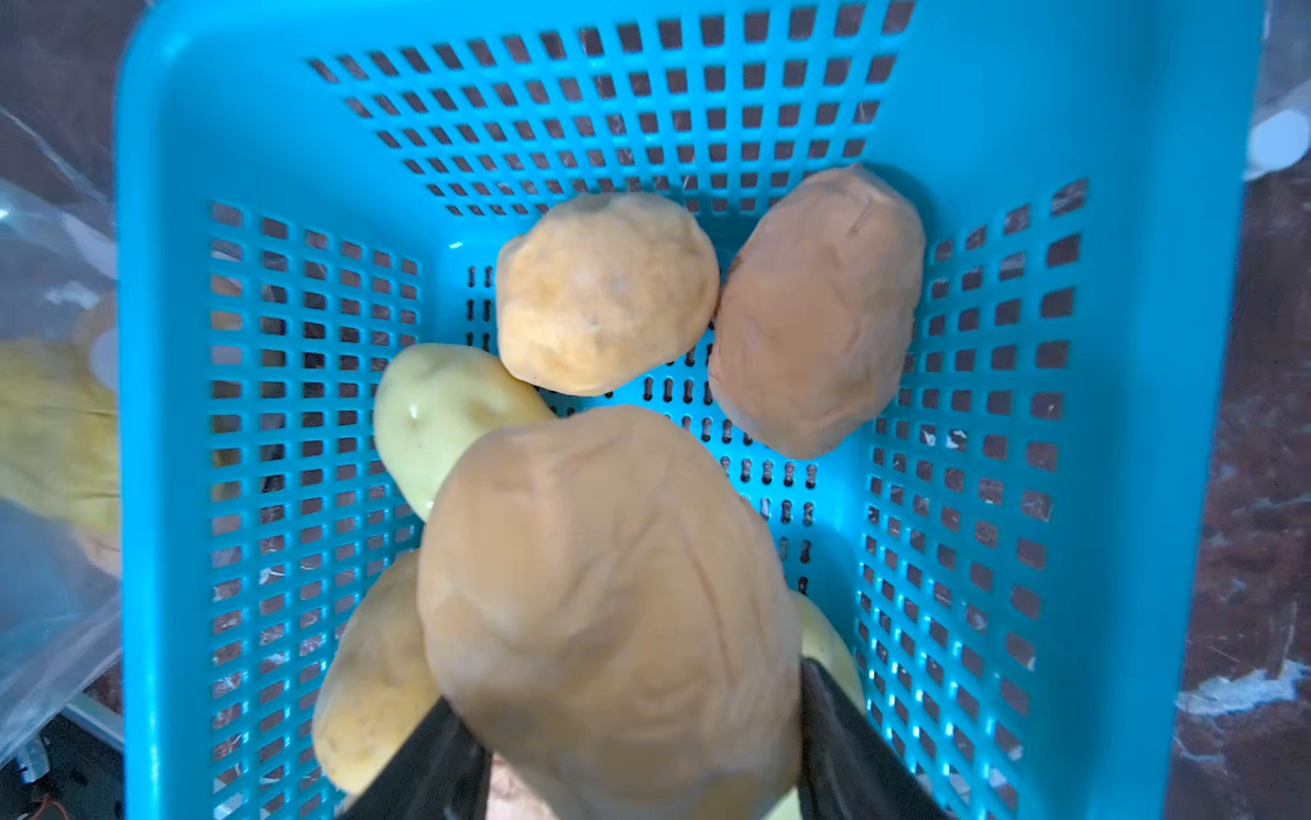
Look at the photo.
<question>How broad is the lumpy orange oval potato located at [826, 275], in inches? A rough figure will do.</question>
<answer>approximately 2 inches</answer>
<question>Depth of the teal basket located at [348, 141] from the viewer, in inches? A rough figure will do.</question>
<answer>approximately 6 inches</answer>
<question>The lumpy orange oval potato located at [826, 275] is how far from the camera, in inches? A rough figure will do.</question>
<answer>approximately 5 inches</answer>
